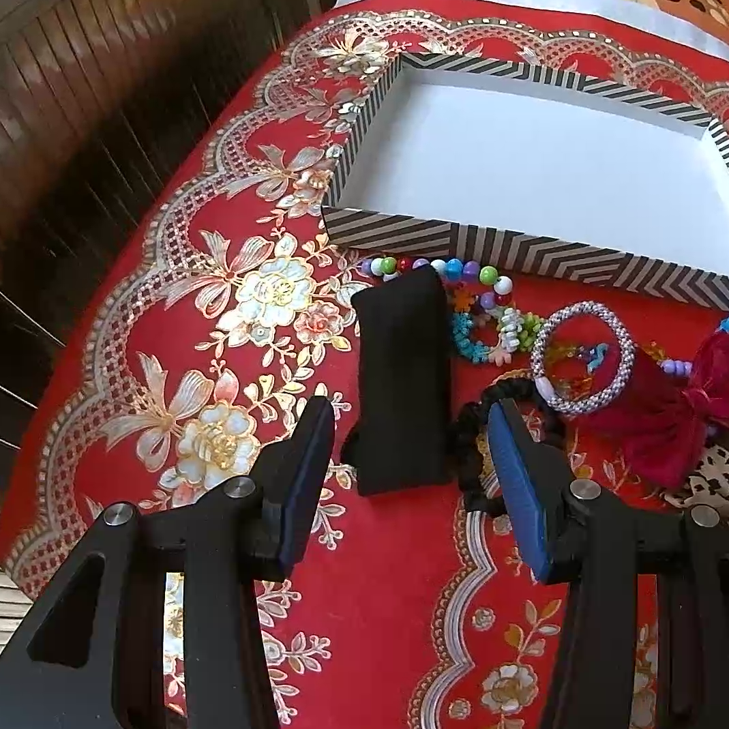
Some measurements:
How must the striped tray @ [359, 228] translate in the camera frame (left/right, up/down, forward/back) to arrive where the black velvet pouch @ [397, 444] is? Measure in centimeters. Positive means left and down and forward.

[-2.4, 10.8, -6.5]

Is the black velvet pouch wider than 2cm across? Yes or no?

Yes

